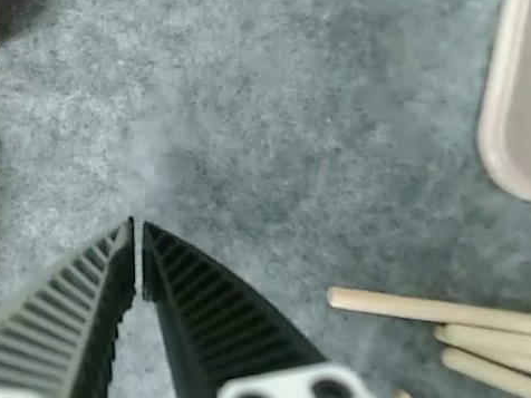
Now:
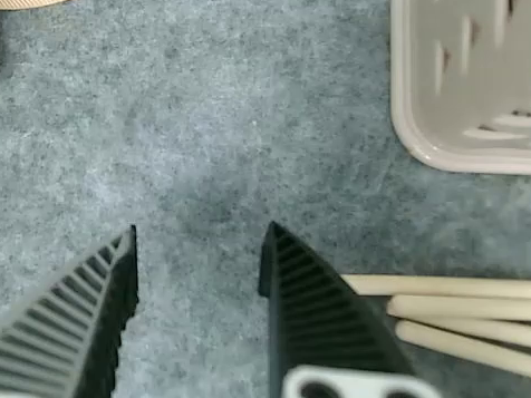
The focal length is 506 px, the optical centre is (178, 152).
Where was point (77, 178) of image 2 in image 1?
[123, 155]
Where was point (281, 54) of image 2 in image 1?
[369, 43]
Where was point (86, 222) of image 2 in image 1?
[129, 204]
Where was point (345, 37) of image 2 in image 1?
[443, 33]
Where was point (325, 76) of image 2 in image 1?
[413, 76]
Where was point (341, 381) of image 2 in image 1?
on the gripper
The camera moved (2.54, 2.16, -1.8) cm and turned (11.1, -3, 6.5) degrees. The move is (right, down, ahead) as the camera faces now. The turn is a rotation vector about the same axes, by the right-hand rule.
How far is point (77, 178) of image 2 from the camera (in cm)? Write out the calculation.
In image 1: (123, 155)
Lens distortion: small
Without the rotation = (123, 155) rotated by (-11.1, 3, -6.5) degrees = (155, 259)
Parallax in y = 259 - 178 = 81 px
Pixels from centre = 259 - 152 = 107 px
Depth = (focal length × move down - pixels from centre × move ahead) / parallax = (506 × 2.16 - 107 × (-1.8)) / 81 = (1092.96 - (-192.6)) / 81 = 1285.56 / 81 = 15.9 cm
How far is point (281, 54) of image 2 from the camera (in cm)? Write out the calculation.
In image 1: (369, 43)
Lens distortion: small
Without the rotation = (369, 43) rotated by (-11.1, 3, -6.5) degrees = (386, 119)
Parallax in x = 386 - 281 = 105 px
Pixels from centre = 386 - 178 = 208 px
Depth = (focal length × move right - pixels from centre × move ahead) / parallax = (506 × 2.54 - 208 × (-1.8)) / 105 = (1285.24 - (-374.4)) / 105 = 1659.64 / 105 = 15.8 cm
